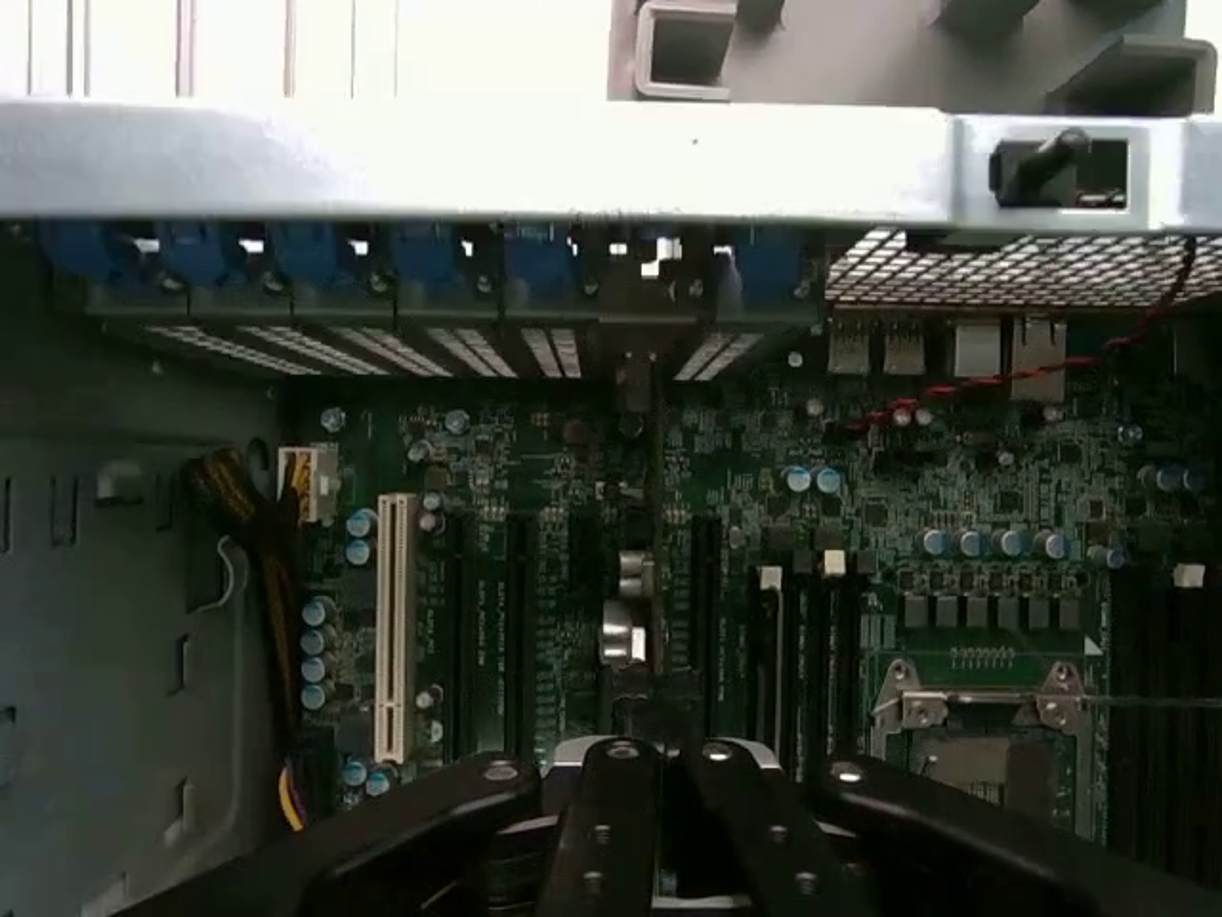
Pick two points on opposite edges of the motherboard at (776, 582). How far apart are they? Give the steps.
Physical span ≈ 30.2 cm
Opposite edges: (305, 567), (1194, 596)
Span in the image = √((1194 − 305)² + (596 − 567)²) = 889 px
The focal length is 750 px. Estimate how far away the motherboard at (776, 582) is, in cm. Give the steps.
Depth = focal length × physical span ÷ span in the image = 750 × 30.2 ÷ 889 = 25.5 cm
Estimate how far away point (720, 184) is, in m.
0.105
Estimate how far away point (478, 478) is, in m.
0.254
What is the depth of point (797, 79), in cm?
26.9
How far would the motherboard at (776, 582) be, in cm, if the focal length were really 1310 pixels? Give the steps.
Depth = focal length × physical span ÷ span in the image = 1310 × 30.2 ÷ 889 = 44.5 cm
